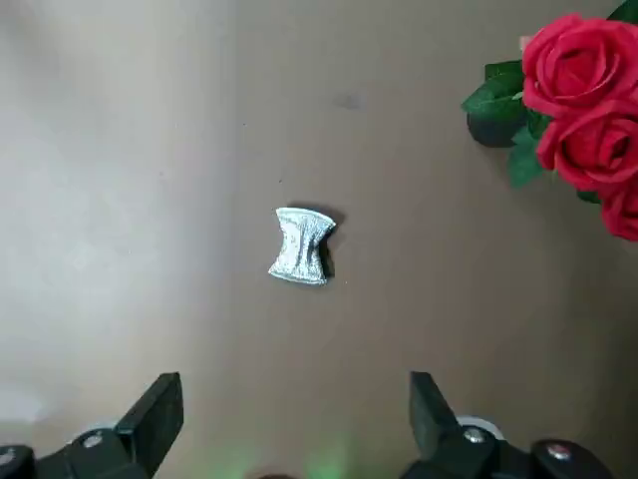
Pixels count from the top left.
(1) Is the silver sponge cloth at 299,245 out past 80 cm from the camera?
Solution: No.
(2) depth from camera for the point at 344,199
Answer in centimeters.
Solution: Roughly 61.5 cm.
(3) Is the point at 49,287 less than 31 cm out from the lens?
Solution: No.
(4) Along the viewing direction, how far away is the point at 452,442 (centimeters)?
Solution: Roughly 9.3 cm.
